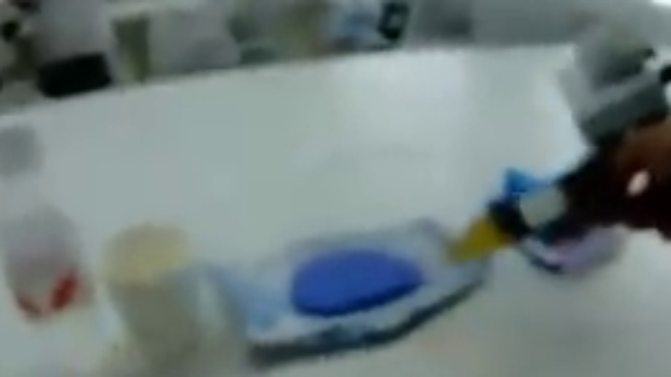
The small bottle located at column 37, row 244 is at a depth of 10.7 in.
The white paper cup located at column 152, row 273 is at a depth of 12.2 in.
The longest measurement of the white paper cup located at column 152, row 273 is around 3.5 in.
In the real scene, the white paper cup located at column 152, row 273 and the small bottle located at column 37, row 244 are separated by 2.8 in, point to point.
